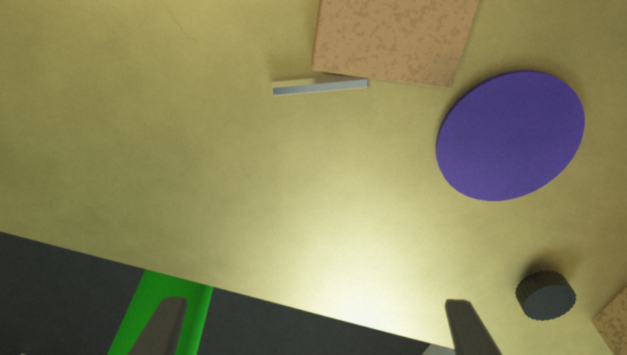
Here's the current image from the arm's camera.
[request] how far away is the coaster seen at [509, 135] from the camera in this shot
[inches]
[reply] 10.7
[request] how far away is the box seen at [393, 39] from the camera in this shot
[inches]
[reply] 8.7
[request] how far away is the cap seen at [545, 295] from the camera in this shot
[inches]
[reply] 13.0
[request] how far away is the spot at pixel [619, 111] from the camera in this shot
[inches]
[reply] 10.5
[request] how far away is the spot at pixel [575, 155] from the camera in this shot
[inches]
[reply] 11.2
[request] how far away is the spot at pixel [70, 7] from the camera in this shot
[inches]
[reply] 9.1
